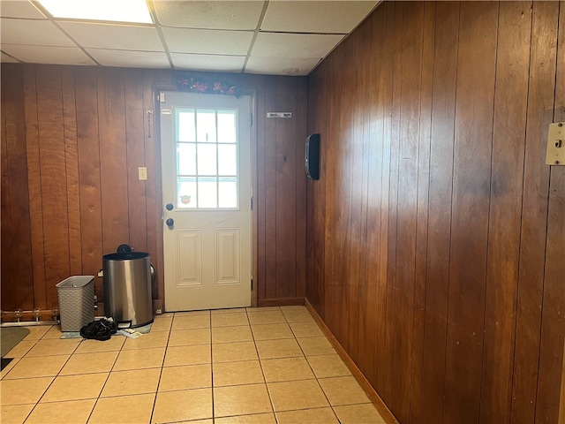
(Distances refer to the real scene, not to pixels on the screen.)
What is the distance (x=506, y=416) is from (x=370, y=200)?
4.28ft

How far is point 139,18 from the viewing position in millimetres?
2328

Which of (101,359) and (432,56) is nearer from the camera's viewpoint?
(432,56)

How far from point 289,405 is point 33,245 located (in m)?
2.73

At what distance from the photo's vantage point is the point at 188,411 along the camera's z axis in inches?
85.3

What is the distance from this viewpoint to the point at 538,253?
1.10m

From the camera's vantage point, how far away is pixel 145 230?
3.61 meters

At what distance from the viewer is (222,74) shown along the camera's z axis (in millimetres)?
3607

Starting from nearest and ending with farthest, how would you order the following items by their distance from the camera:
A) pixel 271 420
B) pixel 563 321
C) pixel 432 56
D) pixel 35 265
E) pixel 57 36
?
pixel 563 321 → pixel 432 56 → pixel 271 420 → pixel 57 36 → pixel 35 265

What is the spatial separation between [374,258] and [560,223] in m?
1.25

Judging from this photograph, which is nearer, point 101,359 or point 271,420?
point 271,420

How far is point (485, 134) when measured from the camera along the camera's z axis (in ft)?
4.29

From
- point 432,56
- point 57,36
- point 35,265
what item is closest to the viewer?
point 432,56

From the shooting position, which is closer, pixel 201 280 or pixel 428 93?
pixel 428 93

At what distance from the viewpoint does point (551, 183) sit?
1.06 meters

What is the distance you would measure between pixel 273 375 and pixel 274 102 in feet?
8.16

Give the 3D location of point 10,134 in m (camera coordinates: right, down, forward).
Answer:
(-2.40, -0.68, 3.33)

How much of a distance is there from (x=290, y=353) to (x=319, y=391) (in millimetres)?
530

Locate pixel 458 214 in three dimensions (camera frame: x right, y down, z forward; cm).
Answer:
(68, 1, 146)

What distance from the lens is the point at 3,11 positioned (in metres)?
2.18

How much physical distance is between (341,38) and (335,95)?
1.34ft

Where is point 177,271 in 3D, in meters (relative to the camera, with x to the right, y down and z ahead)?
(-1.04, 0.59, 3.72)

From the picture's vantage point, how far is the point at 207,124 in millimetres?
3662
